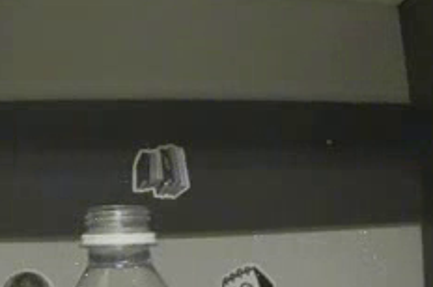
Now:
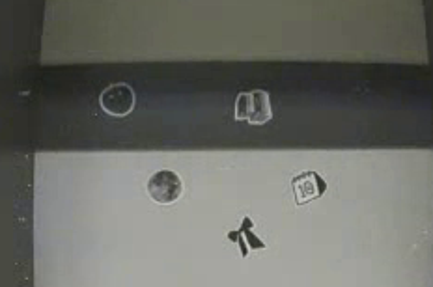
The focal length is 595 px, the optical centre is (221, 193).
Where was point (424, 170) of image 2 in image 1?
[408, 259]
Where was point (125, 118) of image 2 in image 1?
out of view
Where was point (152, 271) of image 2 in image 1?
out of view
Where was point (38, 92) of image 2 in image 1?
out of view
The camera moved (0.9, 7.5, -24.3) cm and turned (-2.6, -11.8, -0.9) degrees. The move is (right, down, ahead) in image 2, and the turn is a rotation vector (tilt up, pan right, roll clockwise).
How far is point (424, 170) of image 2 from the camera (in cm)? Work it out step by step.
Match in image 1: (408, 259)
Lens distortion: too large to triangulate
Depth ~ 68.7 cm
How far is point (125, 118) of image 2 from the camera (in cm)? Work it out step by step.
Match in image 1: out of view, so can't triangulate
Depth ~ 67.4 cm
